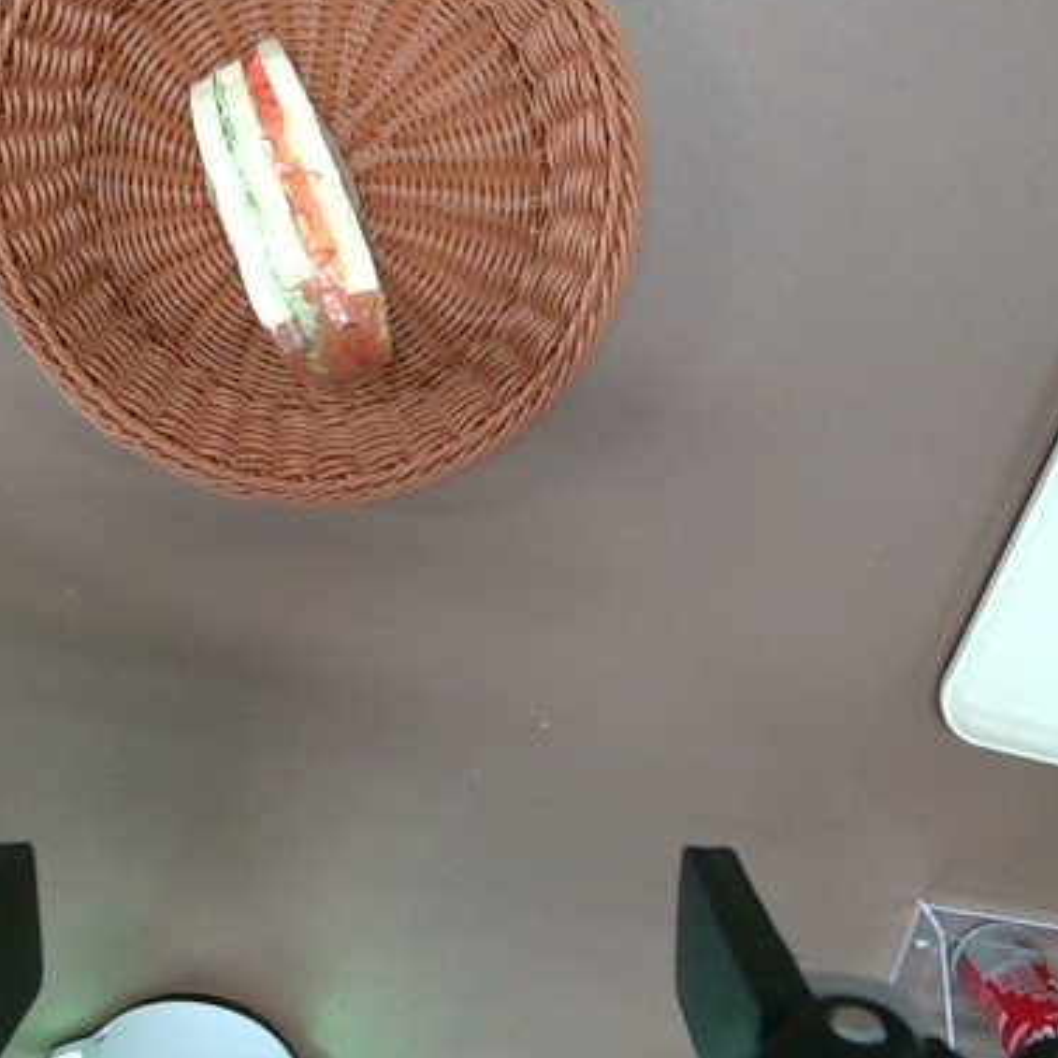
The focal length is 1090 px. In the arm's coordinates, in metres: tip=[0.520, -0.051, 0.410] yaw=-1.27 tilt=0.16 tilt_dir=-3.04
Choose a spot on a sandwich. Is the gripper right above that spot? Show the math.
Sandwich: at (290, 211)
Where the gripper would land: (443, 365)
Error right in the picture ≈ -0.057 m
Error up in the picture ≈ 0.079 m
Picture right, in the arm's axes = (cos(yaw), sin(yaw)) = (cos(-1.27), sin(-1.27)) = (0.296, -0.955)
Picture up, in the arm's axes = (-sin(yaw), cos(yaw)) = (0.955, 0.296)
Move = error right × picture right + error up × picture up = -0.057 × (0.296, -0.955) + 0.079 × (0.955, 0.296) = (0.059, 0.078) m
New position = tip + move = (0.520, -0.051) + (0.059, 0.078) = (0.579, 0.027) m
Distance to move = √(0.059² + 0.078²) = 0.098 m
Lined up (within 0.02 m)? 0.098 ≥ 0.02, so no
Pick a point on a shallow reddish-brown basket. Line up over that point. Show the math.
Shallow reddish-brown basket: at (498, 136)
Where the gripper would land: (443, 365)
Error right in the picture ≈ 0.026 m
Error up in the picture ≈ 0.107 m
Picture right, in the arm's axes = (cos(yaw), sin(yaw)) = (cos(-1.27), sin(-1.27)) = (0.296, -0.955)
Picture up, in the arm's axes = (-sin(yaw), cos(yaw)) = (0.955, 0.296)
Move = error right × picture right + error up × picture up = 0.026 × (0.296, -0.955) + 0.107 × (0.955, 0.296) = (0.110, 0.007) m
New position = tip + move = (0.520, -0.051) + (0.110, 0.007) = (0.630, -0.044) m
Distance to move = √(0.110² + 0.007²) = 0.110 m
Lined up before the move (within 0.02 m)? 0.110 ≥ 0.02, so no
